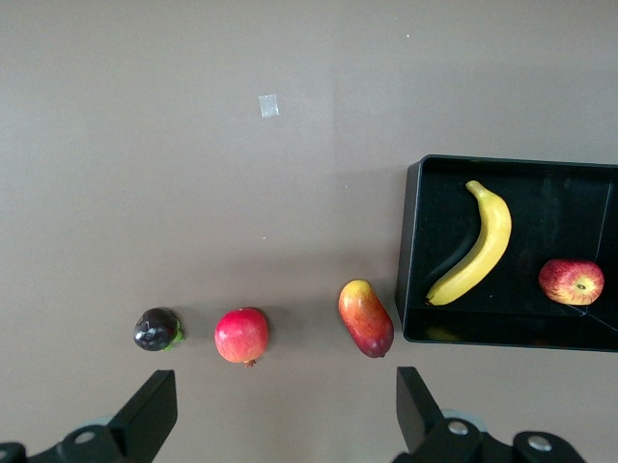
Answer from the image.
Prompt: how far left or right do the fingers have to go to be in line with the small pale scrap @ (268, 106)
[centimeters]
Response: 5.1 centimeters left

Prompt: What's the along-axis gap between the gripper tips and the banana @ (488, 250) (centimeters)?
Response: 36.6 centimeters

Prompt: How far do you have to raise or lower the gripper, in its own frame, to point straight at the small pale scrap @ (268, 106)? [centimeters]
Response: 21.2 centimeters up

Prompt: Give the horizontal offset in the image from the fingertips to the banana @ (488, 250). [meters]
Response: 0.259 meters right

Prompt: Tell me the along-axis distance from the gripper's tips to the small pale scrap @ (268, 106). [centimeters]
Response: 38.4 centimeters

